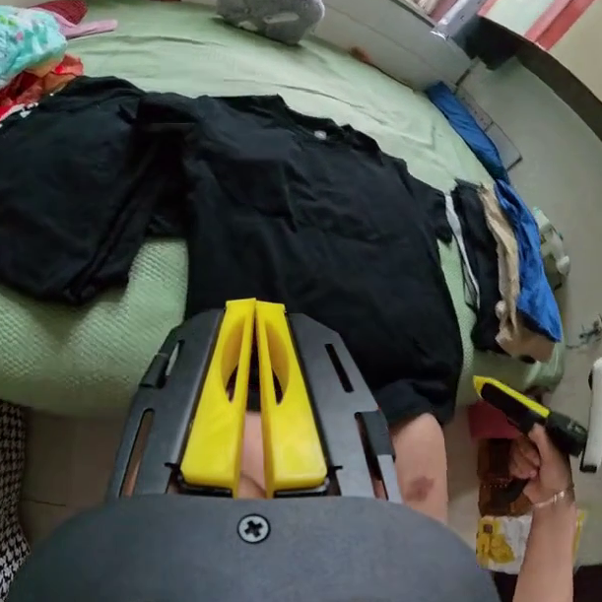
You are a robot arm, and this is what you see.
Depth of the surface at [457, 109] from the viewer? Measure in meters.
1.12 meters.
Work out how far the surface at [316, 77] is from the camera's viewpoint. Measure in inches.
26 inches.
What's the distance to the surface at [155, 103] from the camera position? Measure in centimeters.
25 centimeters.
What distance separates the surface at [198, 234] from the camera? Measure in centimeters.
27 centimeters.
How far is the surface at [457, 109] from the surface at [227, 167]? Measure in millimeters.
1472 millimeters.
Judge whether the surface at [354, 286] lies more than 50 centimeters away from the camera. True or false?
False.
